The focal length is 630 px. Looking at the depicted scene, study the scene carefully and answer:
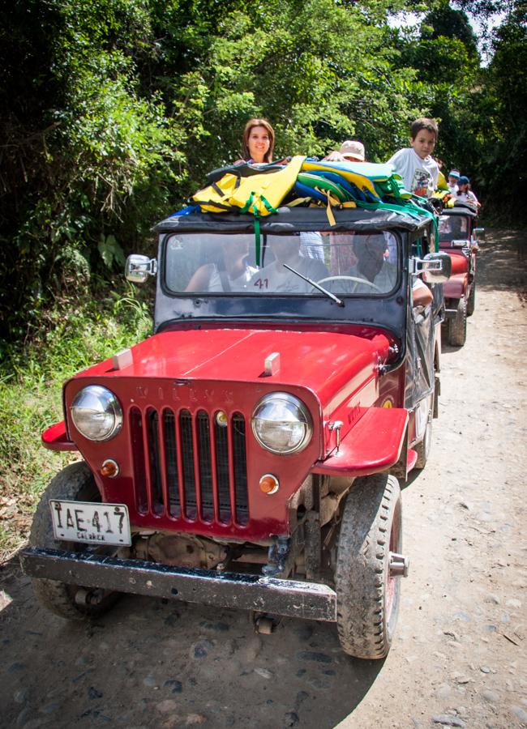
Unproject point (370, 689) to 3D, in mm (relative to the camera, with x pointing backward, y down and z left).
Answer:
(-2850, 1461, -482)

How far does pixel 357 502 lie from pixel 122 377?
119cm

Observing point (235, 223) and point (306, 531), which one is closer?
point (306, 531)

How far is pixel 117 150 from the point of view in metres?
6.46

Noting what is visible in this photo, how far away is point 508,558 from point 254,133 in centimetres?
358

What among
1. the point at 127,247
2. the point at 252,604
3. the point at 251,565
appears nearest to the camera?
the point at 252,604

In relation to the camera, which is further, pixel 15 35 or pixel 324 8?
pixel 324 8

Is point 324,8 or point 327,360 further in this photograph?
point 324,8

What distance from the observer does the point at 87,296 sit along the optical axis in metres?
7.29

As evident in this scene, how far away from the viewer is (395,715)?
8.89 ft

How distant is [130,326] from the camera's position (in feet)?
24.7

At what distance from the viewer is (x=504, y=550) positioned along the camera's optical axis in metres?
3.88

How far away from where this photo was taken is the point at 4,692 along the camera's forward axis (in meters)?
2.91

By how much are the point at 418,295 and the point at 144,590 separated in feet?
7.62

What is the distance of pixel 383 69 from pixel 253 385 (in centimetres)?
1100

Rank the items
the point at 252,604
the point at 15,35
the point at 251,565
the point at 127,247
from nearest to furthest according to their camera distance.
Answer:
the point at 252,604 < the point at 251,565 < the point at 15,35 < the point at 127,247

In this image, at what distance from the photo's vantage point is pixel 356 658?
3033mm

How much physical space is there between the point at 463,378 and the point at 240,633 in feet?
15.2

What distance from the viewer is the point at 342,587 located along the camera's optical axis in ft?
8.80

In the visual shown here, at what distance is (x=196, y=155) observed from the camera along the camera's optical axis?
8625mm

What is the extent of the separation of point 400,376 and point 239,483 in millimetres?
1454

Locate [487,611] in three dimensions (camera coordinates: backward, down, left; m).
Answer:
(-3.34, 1.30, -1.18)

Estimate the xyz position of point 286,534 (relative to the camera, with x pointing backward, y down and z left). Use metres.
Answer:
(-2.75, 0.73, -0.10)
